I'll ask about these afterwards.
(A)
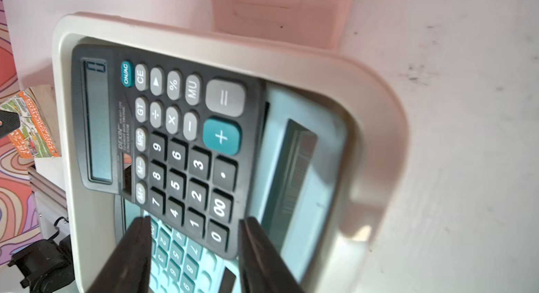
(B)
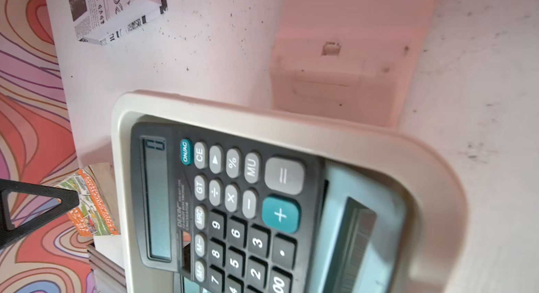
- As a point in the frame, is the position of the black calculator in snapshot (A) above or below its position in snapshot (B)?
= above
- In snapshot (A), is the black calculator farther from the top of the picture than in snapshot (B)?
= no
